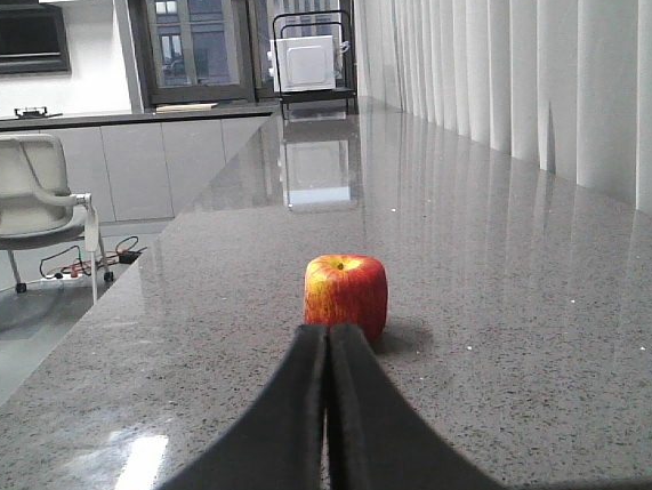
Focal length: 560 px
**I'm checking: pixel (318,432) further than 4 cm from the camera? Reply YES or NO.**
YES

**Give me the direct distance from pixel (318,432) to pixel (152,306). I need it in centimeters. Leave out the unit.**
49.4

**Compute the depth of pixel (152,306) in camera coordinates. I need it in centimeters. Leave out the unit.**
54.9

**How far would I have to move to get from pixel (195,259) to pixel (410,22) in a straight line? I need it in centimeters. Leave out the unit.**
174.1

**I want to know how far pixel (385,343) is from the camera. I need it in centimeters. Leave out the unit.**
44.2

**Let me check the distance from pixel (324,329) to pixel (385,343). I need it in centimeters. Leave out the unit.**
33.2

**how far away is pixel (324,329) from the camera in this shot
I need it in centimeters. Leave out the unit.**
11.8

